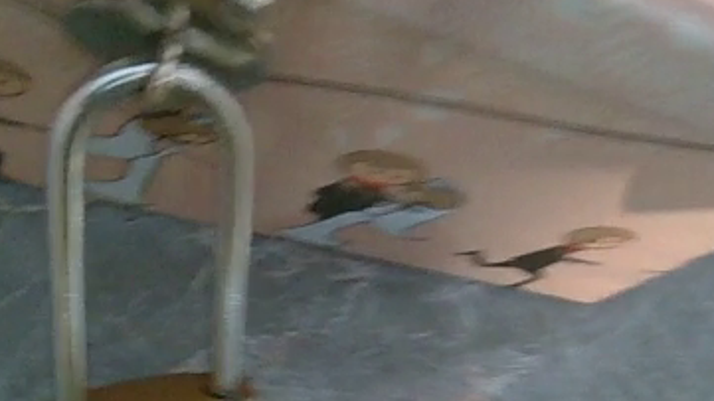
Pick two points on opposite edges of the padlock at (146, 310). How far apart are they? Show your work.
Physical span: about 2.4 cm
Edges: (54, 312), (244, 309)
Apparent span = sqrt((244 - 54)^2 + (312 - 309)^2) = 190 px
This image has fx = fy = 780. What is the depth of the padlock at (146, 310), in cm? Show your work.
Depth = focal length * physical span / apparent span = 780 * 2.4 / 190 = 9.9 cm
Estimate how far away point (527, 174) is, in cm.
12.2
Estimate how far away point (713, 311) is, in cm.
20.5
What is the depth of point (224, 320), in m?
0.107
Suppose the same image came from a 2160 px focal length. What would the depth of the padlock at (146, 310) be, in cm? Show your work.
Depth = focal length * physical span / apparent span = 2160 * 2.4 / 190 = 27.3 cm
